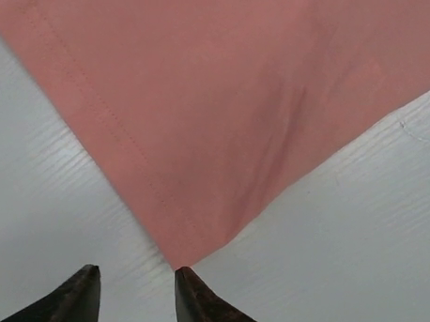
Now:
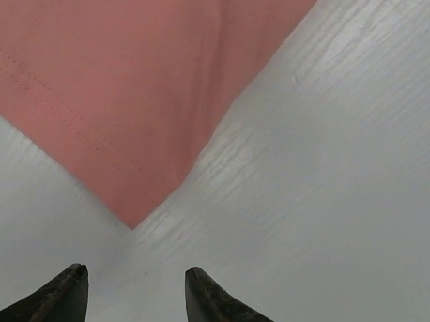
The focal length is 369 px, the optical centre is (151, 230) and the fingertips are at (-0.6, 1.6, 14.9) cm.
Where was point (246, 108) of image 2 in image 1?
[293, 195]
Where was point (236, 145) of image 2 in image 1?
[279, 223]
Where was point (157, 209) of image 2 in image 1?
[200, 261]
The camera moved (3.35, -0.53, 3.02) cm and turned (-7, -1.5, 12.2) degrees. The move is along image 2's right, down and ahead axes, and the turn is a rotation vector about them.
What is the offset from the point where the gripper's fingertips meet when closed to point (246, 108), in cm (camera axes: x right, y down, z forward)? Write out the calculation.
In image 1: (293, 195)
Lens distortion: small
With the camera's turn undone = (293, 195) rotated by (7, 1.5, -12.2) degrees = (292, 117)
Shift in x = 292 − 246 = 46 px
Pixels from centre = 292 − 151 = 141 px
Depth = (focal length × move right − pixels from centre × move ahead) ÷ shift = (369 × 3.35 − 141 × 3.02) ÷ 46 = (1236.15 − 425.82) ÷ 46 = 810.33 ÷ 46 = 17.6 cm
Right of the camera = (x − centre x) × depth ÷ focal length = (246 − 151) × 17.6 ÷ 369 = 4.5 cm
Down from the camera = (y − centre y) × depth ÷ focal length = (108 − 230) × 17.6 ÷ 369 = -5.8 cm
From the fingertips = (right, down, depth) − fingertips = (4.5, -5.8, 17.6) − (-0.6, 1.6, 14.9) = (5.1, -7.4, 2.7) cm
Between the fingers? no
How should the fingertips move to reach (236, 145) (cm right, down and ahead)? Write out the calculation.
In image 1: (279, 223)
Lens distortion: small
With the camera's turn undone = (279, 223) rotated by (7, 1.5, -12.2) degrees = (282, 149)
Shift in x = 282 − 236 = 46 px
Pixels from centre = 282 − 151 = 131 px
Depth = (focal length × move right − pixels from centre × move ahead) ÷ shift = (369 × 3.35 − 131 × 3.02) ÷ 46 = (1236.15 − 395.62) ÷ 46 = 840.53 ÷ 46 = 18.3 cm
Right of the camera = (x − centre x) × depth ÷ focal length = (236 − 151) × 18.3 ÷ 369 = 4.2 cm
Down from the camera = (y − centre y) × depth ÷ focal length = (145 − 230) × 18.3 ÷ 369 = -4.2 cm
From the fingertips = (right, down, depth) − fingertips = (4.2, -4.2, 18.3) − (-0.6, 1.6, 14.9) = (4.8, -5.8, 3.4) cm
Between the fingers? no
